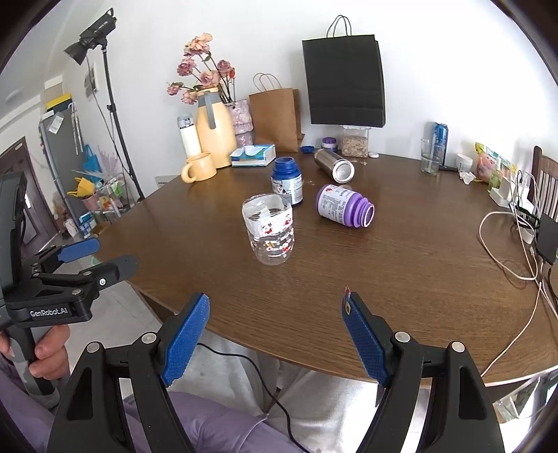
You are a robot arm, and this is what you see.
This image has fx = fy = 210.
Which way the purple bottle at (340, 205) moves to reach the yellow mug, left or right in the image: left.
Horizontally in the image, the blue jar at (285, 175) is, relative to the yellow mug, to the right.
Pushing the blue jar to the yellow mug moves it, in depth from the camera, farther
